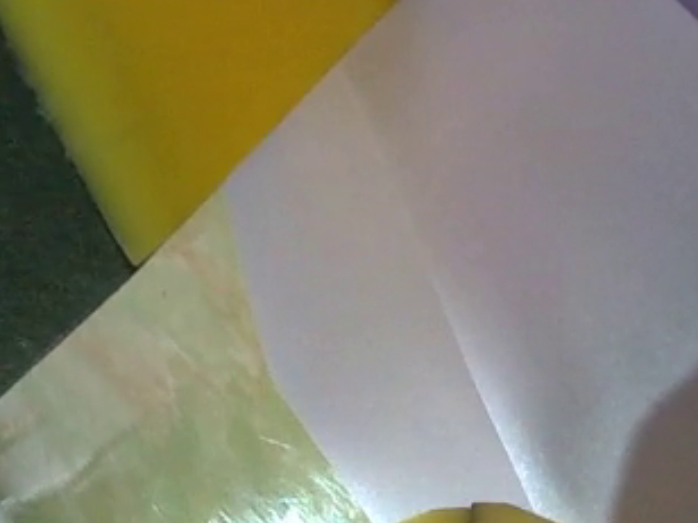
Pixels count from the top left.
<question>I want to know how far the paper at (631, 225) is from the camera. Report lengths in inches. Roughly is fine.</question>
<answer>Approximately 3 in.</answer>
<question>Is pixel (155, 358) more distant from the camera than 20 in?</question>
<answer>Nope.</answer>
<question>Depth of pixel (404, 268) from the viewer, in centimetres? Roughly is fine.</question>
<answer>That's 11 cm.</answer>
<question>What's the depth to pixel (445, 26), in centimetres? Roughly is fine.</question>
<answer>Depth: 9 cm.</answer>
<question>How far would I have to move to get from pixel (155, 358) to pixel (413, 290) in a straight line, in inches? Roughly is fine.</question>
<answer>roughly 4 in</answer>
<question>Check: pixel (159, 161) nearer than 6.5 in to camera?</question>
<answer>Yep.</answer>
